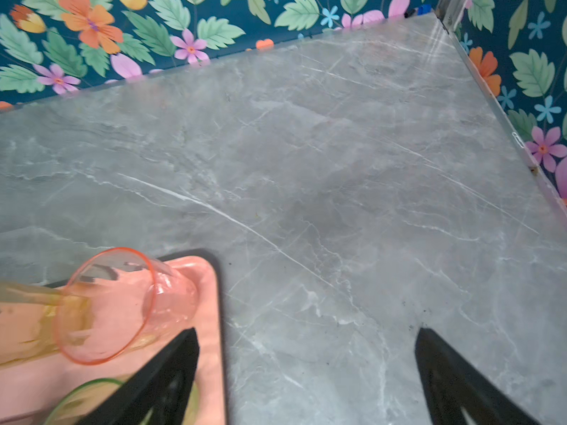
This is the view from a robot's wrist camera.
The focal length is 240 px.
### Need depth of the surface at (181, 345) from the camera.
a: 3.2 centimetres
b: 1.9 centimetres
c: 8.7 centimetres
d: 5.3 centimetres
c

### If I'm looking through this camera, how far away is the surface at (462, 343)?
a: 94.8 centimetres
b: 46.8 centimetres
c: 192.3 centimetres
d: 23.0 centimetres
d

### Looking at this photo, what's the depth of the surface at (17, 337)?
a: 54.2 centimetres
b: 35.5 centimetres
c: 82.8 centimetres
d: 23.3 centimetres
d

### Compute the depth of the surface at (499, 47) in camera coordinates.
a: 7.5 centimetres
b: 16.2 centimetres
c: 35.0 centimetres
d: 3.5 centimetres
c

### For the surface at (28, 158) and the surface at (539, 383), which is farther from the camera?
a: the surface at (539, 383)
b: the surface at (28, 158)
b

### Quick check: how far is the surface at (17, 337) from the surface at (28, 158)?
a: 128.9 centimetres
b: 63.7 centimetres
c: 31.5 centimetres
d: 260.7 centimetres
c

